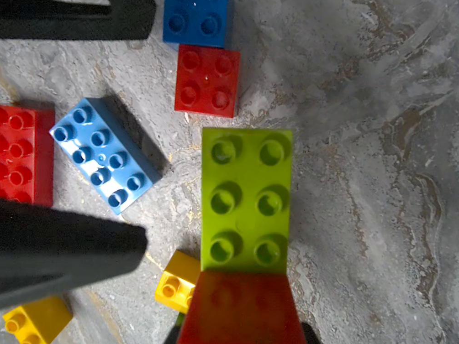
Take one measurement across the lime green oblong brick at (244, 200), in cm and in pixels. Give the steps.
Actual size: about 3.2 cm
Edge pixels: (201, 200), (290, 202)
Size in the image = sqrt((290 - 201)^2 + (202 - 200)^2) = 89 px
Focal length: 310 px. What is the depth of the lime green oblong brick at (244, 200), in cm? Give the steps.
Depth = focal length * actual size / size in the image = 310 * 3.2 / 89 = 11.1 cm
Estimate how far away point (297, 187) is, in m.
0.204
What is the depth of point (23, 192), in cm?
19.5
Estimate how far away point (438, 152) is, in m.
0.195
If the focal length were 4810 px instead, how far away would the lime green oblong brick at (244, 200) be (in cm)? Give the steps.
Depth = focal length * actual size / size in the image = 4810 * 3.2 / 89 = 172.9 cm
